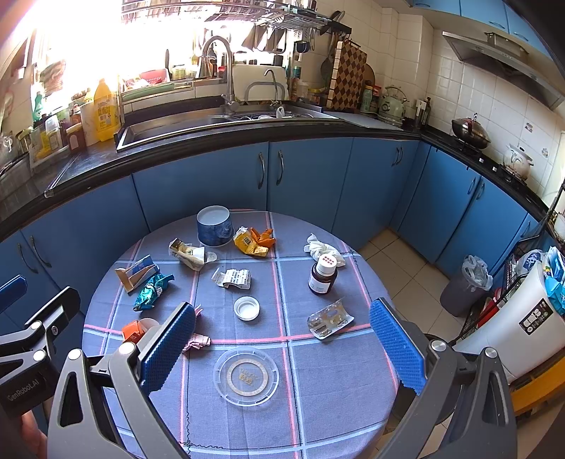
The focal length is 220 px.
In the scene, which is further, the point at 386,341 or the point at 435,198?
the point at 435,198

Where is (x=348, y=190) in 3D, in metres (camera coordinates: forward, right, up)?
(0.908, 0.288, 0.217)

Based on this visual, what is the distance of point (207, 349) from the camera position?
27.8 cm

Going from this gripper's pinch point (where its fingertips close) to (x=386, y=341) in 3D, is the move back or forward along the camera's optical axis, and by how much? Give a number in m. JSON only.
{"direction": "back", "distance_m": 0.042}

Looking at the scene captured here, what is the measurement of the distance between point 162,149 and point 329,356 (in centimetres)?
52.7

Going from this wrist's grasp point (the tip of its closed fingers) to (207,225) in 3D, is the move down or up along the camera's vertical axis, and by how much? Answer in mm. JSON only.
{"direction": "up", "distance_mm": 66}

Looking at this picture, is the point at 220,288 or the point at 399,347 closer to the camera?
the point at 399,347

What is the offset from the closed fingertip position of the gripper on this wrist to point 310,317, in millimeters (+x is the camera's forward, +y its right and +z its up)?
(182, 41, -80)

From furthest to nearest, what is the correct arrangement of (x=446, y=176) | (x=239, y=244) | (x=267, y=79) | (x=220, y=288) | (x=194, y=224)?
1. (x=446, y=176)
2. (x=267, y=79)
3. (x=194, y=224)
4. (x=239, y=244)
5. (x=220, y=288)

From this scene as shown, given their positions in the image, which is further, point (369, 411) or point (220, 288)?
point (220, 288)

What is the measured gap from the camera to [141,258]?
391 millimetres

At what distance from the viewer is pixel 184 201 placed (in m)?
0.52

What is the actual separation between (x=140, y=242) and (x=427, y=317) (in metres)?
1.35

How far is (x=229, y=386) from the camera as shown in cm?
24.1

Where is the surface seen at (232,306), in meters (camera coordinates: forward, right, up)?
(0.339, -0.083, -0.109)

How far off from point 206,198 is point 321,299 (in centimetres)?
39.7

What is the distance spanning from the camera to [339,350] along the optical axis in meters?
0.29

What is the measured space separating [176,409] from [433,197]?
151.8cm

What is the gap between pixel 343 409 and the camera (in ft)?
0.73

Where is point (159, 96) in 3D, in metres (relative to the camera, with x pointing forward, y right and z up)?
(0.672, -0.529, 0.620)

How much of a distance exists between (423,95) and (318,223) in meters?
1.49

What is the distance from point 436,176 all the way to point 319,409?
1.37 metres

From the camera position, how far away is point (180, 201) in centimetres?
51.0

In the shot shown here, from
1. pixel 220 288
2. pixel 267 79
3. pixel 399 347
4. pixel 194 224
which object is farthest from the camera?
pixel 267 79

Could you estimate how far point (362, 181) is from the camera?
0.92 meters

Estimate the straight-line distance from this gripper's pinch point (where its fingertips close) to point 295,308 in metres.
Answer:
0.23

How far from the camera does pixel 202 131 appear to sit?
486 mm
